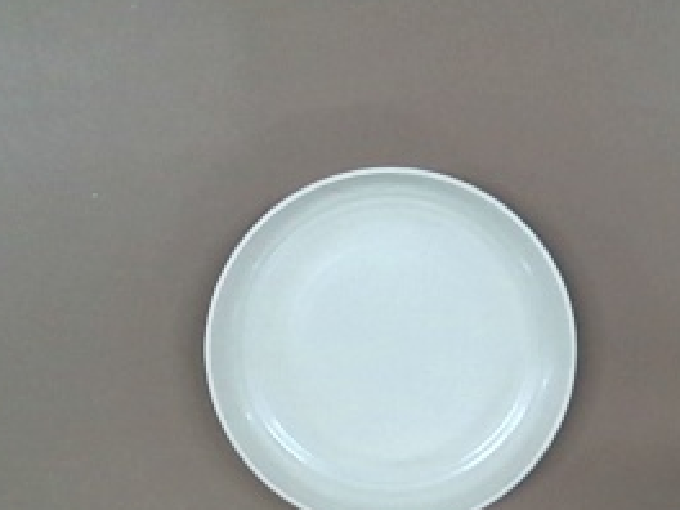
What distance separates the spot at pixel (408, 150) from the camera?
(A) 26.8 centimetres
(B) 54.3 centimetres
B
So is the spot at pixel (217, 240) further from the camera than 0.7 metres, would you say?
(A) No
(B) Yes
A
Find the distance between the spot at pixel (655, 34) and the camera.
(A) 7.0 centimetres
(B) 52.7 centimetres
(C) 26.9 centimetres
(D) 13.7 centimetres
B
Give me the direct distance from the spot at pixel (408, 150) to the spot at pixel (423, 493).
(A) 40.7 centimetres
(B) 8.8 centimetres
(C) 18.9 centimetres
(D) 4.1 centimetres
C
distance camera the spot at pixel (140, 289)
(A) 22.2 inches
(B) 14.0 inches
A
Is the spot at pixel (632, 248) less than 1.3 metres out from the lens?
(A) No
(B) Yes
B
